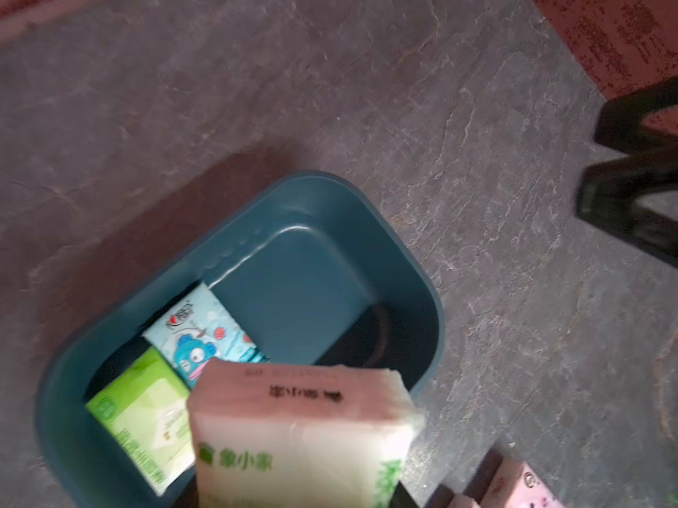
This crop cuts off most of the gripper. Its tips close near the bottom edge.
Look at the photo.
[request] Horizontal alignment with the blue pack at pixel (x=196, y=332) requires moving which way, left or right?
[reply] Left.
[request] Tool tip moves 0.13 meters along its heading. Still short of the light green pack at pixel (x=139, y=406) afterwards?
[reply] No.
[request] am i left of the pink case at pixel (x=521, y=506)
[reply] Yes.
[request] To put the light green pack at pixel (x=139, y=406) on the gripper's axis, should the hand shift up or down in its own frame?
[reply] Down.
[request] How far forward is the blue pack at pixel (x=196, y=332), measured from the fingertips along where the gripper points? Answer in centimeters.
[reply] 13.8 centimeters.
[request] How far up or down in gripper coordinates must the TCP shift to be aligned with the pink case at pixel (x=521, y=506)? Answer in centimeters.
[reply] Down 17.8 centimeters.
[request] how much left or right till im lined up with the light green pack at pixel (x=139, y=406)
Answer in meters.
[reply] Left 0.098 meters.
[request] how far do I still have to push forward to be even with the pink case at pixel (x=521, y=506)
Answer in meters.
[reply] 0.110 meters.
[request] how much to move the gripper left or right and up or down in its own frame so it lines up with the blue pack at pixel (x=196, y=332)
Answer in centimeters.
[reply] Left 6.6 centimeters; down 4.1 centimeters.
